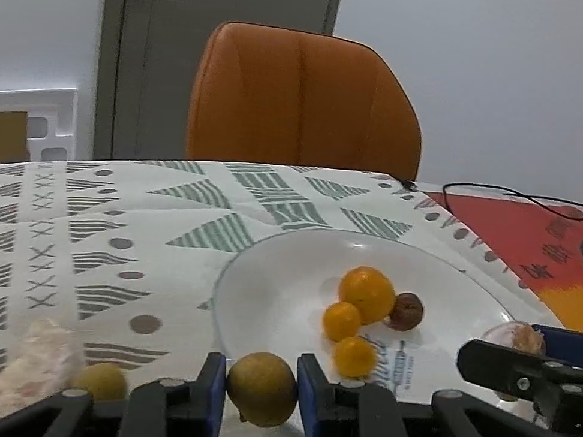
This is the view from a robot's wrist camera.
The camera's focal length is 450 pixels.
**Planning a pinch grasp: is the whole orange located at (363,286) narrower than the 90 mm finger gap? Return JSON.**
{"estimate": true}

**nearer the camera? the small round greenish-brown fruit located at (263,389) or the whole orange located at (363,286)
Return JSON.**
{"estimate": "small round greenish-brown fruit"}

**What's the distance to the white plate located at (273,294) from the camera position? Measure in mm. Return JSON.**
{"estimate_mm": 286}

